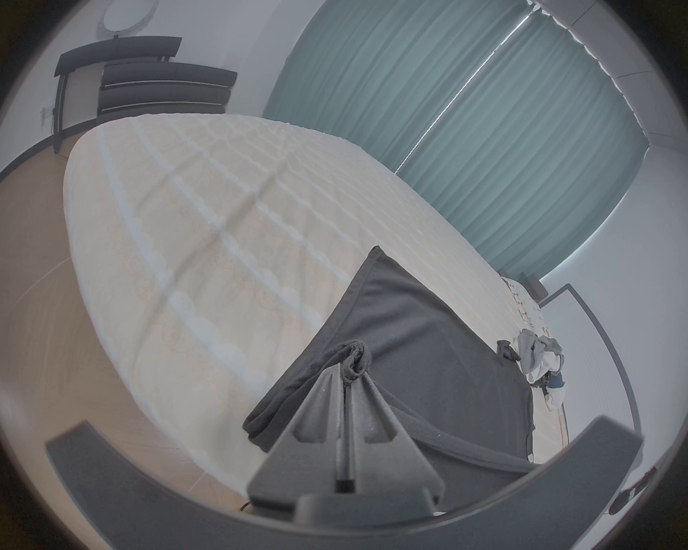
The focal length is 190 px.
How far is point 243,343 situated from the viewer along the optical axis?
12.8cm

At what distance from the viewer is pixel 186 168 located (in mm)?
192

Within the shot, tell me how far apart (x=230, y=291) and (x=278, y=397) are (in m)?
0.095

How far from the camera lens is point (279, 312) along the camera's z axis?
0.161 meters

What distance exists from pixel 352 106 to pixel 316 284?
1778 mm

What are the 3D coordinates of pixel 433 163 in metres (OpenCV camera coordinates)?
(0.711, -0.891, 1.258)

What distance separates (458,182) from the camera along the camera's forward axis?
1.251 meters

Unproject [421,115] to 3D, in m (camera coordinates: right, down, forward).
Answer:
(0.601, -1.240, 1.096)

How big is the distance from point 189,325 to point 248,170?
0.875 feet

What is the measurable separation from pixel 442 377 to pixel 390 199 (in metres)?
0.551

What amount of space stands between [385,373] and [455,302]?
11.36 inches

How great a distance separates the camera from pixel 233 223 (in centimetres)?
18.9

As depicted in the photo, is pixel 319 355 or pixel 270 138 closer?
pixel 319 355

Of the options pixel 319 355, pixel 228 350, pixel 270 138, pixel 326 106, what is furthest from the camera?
pixel 326 106

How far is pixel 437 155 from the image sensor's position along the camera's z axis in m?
1.214

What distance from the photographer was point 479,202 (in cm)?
125.4

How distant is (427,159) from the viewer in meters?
1.258

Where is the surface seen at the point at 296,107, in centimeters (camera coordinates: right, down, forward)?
(-46.4, -164.4, 141.3)

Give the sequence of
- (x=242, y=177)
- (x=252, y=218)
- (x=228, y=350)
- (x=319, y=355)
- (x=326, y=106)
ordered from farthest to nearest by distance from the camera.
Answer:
(x=326, y=106)
(x=242, y=177)
(x=252, y=218)
(x=319, y=355)
(x=228, y=350)

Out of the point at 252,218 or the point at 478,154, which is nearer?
the point at 252,218

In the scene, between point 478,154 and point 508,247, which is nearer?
point 478,154

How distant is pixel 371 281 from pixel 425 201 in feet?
3.555

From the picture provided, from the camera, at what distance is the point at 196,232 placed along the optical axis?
0.507ft
